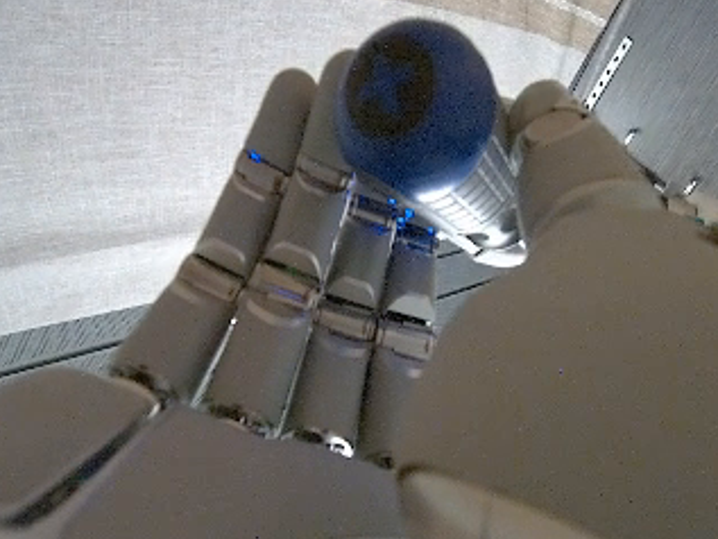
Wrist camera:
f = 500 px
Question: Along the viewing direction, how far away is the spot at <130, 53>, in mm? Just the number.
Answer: 548

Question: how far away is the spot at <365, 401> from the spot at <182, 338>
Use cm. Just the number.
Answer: 4.1

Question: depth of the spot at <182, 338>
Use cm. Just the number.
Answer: 9.4

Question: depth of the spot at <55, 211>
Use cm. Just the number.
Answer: 60.5

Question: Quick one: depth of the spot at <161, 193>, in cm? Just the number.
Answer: 67.0

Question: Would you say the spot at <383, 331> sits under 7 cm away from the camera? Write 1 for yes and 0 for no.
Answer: 0

